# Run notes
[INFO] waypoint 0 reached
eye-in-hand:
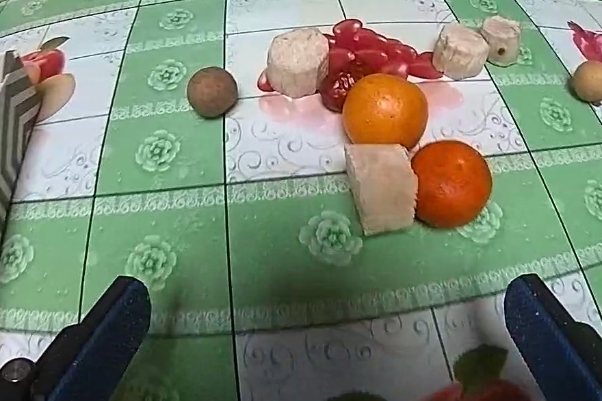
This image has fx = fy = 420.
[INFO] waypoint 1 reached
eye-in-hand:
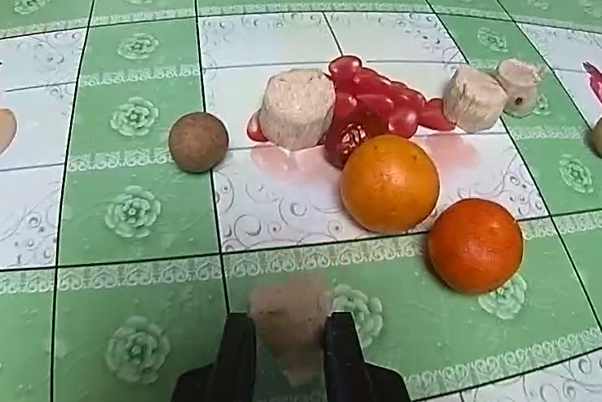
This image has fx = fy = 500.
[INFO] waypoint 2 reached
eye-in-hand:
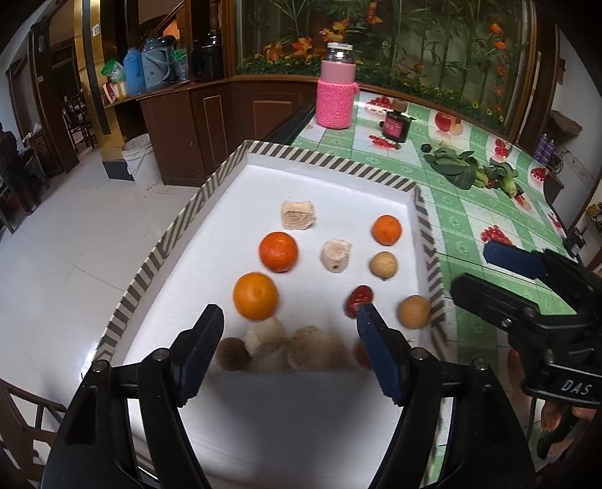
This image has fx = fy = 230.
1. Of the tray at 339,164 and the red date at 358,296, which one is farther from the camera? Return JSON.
{"estimate": "tray"}
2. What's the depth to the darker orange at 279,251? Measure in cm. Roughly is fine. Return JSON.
{"estimate_cm": 18}
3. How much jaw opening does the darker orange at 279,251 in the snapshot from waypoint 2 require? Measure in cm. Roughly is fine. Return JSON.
{"estimate_cm": 3}
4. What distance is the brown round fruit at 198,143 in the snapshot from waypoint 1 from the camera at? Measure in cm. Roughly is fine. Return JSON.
{"estimate_cm": 18}
